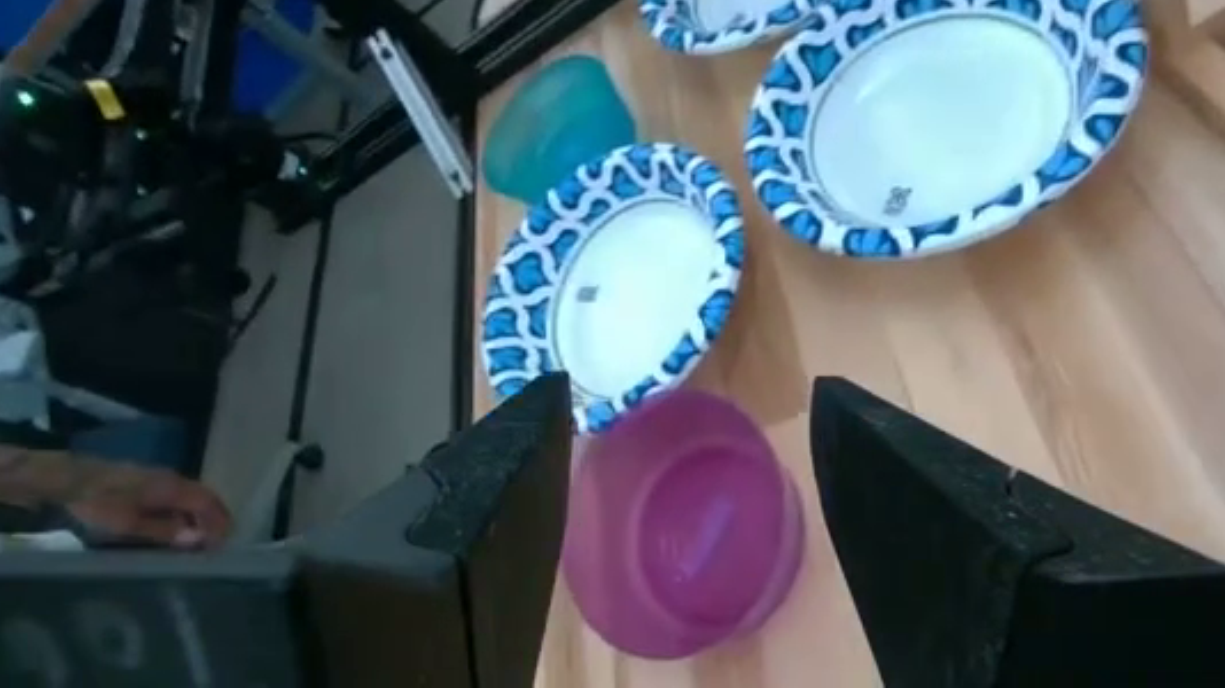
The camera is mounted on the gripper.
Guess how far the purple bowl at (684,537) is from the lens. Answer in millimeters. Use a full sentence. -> The depth of the purple bowl at (684,537) is 366 millimeters.
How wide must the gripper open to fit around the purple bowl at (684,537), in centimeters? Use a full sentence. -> The purple bowl at (684,537) measures 11 centimeters across.
